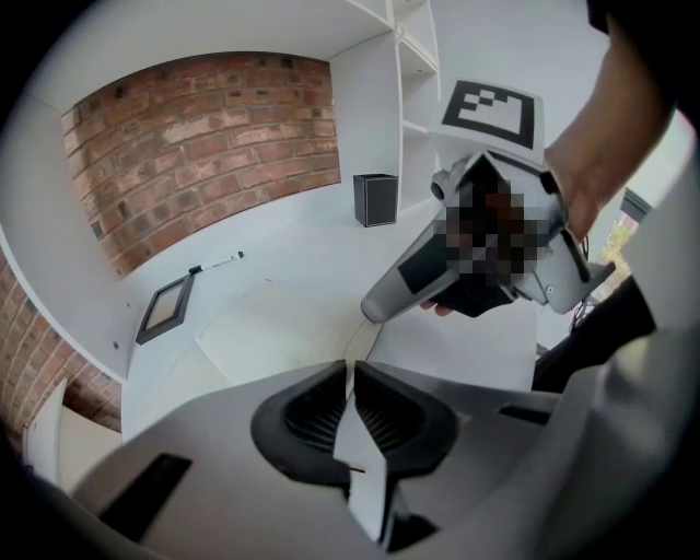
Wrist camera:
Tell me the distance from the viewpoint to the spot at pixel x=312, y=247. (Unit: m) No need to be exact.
About 0.35 meters from the camera.
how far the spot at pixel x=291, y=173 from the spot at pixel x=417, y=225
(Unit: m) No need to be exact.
Approximately 0.43 meters.
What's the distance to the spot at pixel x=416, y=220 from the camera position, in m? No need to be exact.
Approximately 0.44 meters.
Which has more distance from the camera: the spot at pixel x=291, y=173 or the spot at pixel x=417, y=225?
I think the spot at pixel x=291, y=173.
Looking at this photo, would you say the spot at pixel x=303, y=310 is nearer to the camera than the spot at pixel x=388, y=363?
Nope
